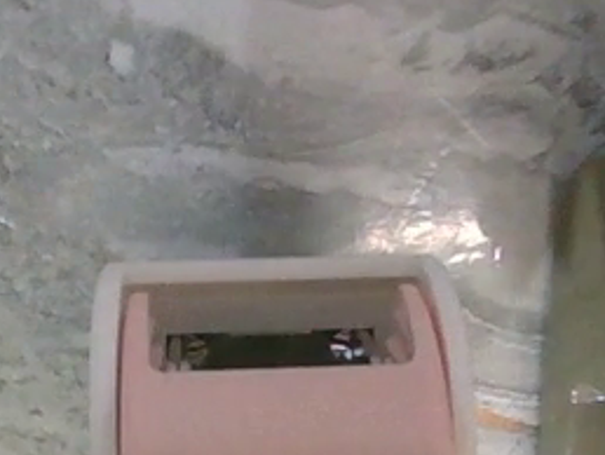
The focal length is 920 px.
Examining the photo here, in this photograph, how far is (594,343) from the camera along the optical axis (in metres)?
0.096

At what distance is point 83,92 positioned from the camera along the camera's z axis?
0.273 ft

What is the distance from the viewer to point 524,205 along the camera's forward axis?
9.9 cm

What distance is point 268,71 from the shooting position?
0.086m

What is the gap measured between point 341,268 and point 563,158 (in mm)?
37

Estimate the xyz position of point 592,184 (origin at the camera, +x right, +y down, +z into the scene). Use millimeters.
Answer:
(29, -4, 92)

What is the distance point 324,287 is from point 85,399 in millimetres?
40

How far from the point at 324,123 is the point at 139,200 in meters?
0.019

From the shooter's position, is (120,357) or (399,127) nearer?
(120,357)

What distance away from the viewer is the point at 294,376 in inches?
2.47

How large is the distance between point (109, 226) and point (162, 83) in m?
0.015

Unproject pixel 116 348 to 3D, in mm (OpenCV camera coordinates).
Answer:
(-14, 9, 66)

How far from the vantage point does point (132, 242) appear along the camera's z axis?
0.091m

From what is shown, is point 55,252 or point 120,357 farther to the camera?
point 55,252

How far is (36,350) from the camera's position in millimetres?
94

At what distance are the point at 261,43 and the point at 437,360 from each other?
1.39 inches

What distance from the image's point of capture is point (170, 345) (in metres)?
0.070

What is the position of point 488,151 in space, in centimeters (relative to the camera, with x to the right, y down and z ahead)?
(1.9, -0.8, 9.5)

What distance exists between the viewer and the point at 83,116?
0.084 m

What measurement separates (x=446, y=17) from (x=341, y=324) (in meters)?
0.034
